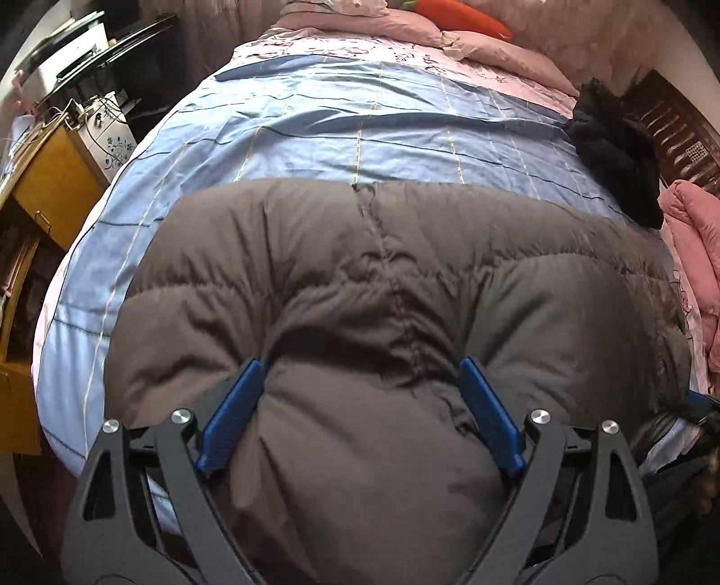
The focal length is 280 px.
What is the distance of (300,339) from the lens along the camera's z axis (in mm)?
163

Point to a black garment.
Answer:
[617, 144]

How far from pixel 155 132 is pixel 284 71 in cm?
38.9

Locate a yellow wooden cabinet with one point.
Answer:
(49, 189)

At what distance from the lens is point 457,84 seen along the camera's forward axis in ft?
2.014

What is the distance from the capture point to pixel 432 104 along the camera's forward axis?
518 mm

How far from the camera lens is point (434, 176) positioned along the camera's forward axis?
15.89 inches

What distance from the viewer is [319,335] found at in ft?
0.532

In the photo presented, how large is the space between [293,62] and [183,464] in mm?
897

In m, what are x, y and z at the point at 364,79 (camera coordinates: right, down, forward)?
(0.012, -0.510, 0.554)

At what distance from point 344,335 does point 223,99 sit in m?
0.662

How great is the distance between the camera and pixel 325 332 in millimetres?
162

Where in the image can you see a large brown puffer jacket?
[368,293]

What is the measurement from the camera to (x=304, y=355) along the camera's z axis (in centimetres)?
16.1

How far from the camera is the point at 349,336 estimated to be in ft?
0.528

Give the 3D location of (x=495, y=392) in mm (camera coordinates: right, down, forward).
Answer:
(49, 38, 86)

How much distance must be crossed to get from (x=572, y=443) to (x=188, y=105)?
838mm

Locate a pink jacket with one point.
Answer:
[692,242]

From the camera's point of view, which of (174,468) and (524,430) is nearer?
(174,468)
